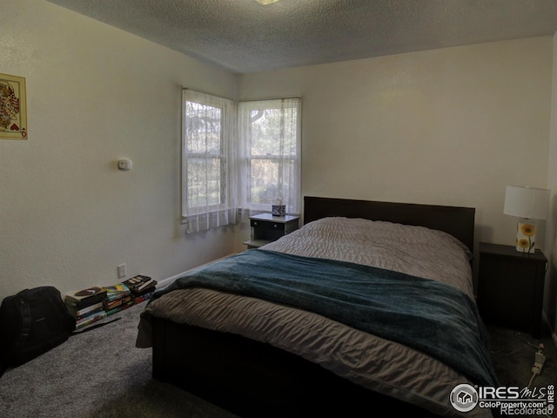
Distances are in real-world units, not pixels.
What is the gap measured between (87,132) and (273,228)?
83.3 inches

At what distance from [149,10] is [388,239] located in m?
2.74

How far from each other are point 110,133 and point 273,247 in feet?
5.84

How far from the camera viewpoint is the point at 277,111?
4.06 metres

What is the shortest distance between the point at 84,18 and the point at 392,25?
8.24ft

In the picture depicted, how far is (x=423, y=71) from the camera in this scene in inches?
129

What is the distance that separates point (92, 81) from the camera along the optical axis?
274 centimetres

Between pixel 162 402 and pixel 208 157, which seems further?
pixel 208 157

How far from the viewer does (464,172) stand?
125 inches

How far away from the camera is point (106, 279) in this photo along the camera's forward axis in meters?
2.95

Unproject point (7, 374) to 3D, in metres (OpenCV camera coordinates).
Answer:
(-1.68, 1.02, 2.01)

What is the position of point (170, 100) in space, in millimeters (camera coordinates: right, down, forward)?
(-1147, -1147, 3430)

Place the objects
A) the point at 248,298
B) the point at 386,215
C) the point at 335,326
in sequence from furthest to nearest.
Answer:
the point at 386,215
the point at 248,298
the point at 335,326

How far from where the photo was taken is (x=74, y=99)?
103 inches

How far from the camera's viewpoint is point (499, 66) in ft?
9.82

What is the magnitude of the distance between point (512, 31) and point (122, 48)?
11.2 feet

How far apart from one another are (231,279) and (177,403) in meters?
0.73

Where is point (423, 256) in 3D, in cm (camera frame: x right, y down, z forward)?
(113, 37, 252)

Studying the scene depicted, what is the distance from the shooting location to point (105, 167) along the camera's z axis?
2.88 meters

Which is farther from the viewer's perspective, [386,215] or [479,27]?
[386,215]

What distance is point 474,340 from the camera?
1438 millimetres

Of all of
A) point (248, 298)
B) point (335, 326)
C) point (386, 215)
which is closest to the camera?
point (335, 326)

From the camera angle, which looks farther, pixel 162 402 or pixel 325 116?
pixel 325 116
